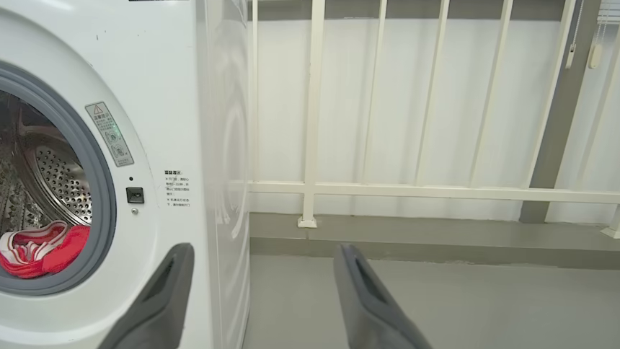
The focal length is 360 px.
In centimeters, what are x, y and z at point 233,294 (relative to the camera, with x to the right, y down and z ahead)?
(-14.7, 23.2, 65.4)

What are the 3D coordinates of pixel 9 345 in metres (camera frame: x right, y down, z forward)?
(-0.487, 0.274, 0.469)

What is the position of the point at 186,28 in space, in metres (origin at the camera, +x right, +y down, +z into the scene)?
(-0.134, -0.157, 0.386)

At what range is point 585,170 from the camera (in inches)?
57.38

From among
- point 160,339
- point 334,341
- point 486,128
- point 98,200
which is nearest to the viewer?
point 160,339

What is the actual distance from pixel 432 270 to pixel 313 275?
1.432ft

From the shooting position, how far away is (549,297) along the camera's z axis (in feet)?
3.82

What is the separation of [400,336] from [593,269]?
1665 millimetres

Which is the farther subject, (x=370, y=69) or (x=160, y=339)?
(x=370, y=69)

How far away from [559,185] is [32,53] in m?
1.75

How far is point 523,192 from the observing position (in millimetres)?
1477

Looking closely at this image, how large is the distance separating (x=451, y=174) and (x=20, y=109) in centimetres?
147.3

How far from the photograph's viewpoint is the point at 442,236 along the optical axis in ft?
4.71

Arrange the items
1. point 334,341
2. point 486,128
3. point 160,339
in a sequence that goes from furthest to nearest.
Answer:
point 486,128 > point 334,341 > point 160,339

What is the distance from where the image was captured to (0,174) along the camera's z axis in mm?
703

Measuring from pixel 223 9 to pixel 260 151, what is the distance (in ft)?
3.32

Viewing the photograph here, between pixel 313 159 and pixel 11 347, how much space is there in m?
1.12

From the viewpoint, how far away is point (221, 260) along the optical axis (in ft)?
1.73

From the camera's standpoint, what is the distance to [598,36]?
1398 millimetres

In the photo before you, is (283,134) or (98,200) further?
(283,134)

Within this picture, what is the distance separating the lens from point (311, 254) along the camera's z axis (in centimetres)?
135.6

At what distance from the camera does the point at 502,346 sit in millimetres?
917

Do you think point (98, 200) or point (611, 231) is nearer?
point (98, 200)
